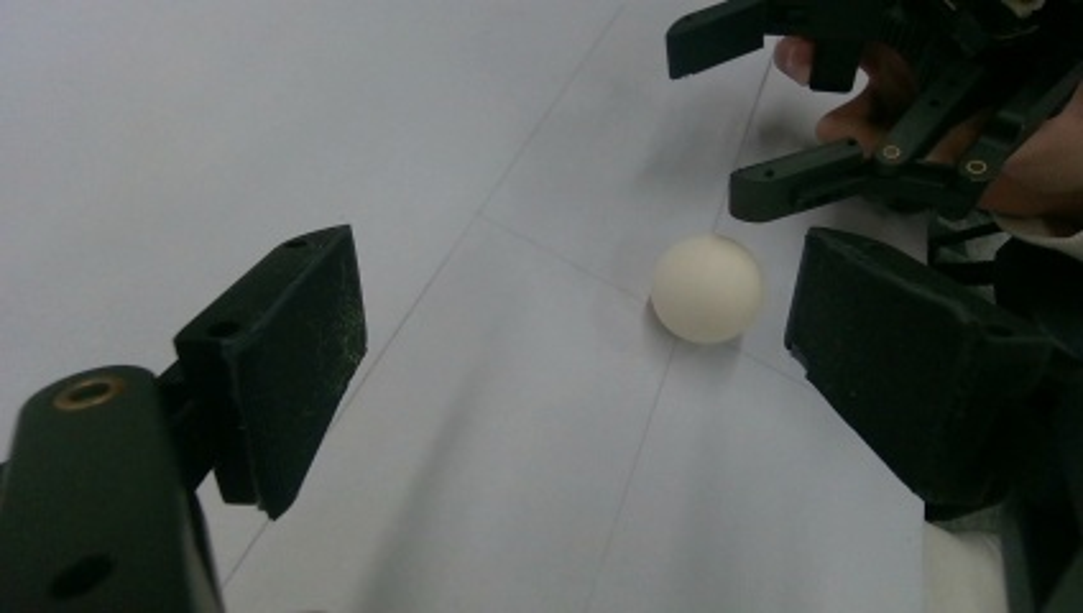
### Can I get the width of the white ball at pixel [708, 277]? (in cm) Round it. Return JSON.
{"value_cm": 4}

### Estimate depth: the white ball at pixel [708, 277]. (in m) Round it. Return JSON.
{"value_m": 0.19}

